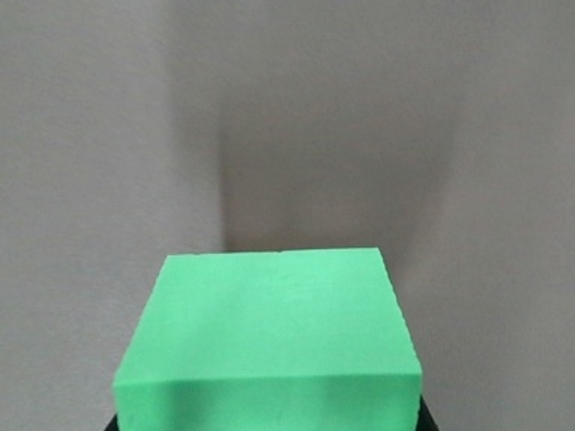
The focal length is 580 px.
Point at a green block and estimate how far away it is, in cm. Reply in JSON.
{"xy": [267, 386], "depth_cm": 10.8}
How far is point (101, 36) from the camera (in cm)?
18.8
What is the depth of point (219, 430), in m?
0.110
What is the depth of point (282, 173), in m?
0.204
